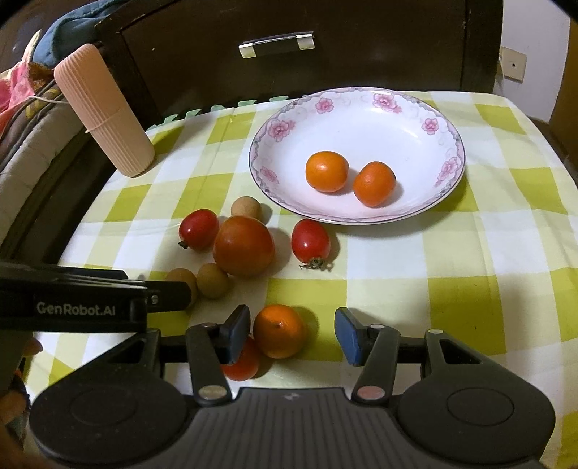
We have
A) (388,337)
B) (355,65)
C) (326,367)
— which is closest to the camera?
(388,337)

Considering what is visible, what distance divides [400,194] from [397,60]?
0.195 meters

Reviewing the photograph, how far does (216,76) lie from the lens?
0.308 m

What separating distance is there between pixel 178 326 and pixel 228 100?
31.6 centimetres

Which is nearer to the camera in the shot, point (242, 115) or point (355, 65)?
point (355, 65)

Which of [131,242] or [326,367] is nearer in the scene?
[326,367]

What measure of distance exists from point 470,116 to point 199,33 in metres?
0.350

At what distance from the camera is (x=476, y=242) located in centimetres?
17.0

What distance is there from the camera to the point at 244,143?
28.7 centimetres

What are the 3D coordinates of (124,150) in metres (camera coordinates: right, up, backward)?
(-0.202, 0.123, -0.266)

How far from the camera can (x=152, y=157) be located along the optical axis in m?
0.305

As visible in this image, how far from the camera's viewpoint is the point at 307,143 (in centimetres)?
25.1

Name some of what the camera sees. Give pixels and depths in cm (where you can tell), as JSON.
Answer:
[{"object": "big tomato", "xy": [244, 245], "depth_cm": 17.5}, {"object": "white floral plate", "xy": [414, 210], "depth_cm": 16.0}, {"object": "metal handle", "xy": [276, 45], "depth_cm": 24.8}, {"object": "ribbed pink cylinder", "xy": [105, 112], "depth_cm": 21.7}, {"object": "loose orange", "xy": [279, 336], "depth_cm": 14.9}, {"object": "red fruit", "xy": [240, 363]}]

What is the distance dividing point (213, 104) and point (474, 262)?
1.270 feet

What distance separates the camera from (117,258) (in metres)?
0.237

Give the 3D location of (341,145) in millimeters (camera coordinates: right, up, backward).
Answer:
(48, 102, -242)

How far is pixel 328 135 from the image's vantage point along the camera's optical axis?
0.252 m

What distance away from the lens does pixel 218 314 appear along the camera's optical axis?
18.8cm
